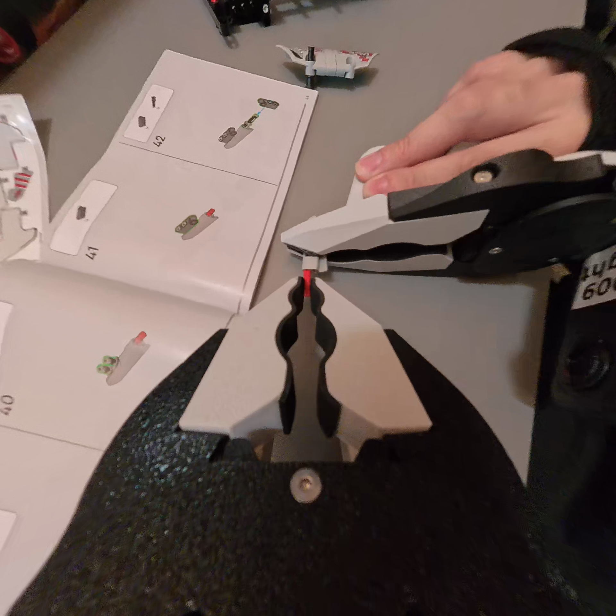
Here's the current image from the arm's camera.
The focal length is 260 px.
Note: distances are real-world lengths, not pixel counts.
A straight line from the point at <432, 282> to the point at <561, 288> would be 104 millimetres long.
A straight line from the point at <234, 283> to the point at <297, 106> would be 157 millimetres long.
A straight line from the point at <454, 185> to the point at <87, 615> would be 145 millimetres long.
